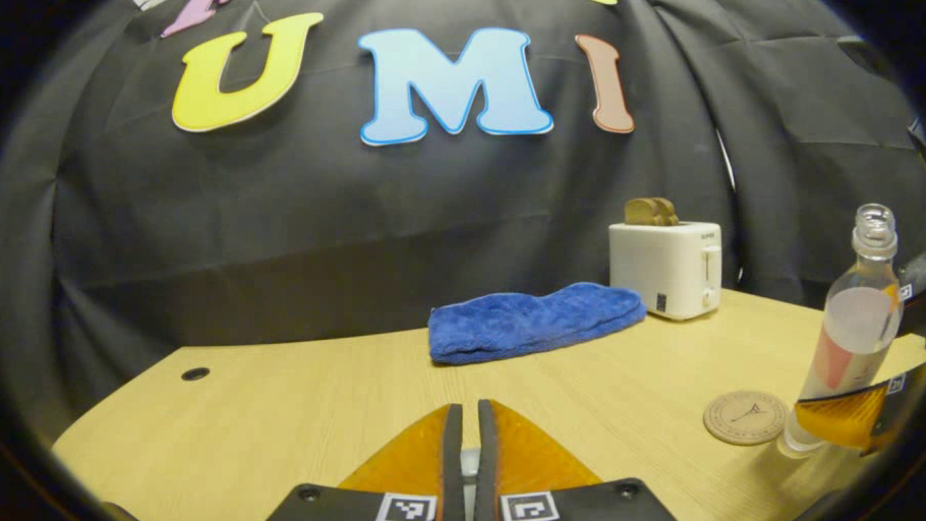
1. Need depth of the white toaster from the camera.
About 429 mm
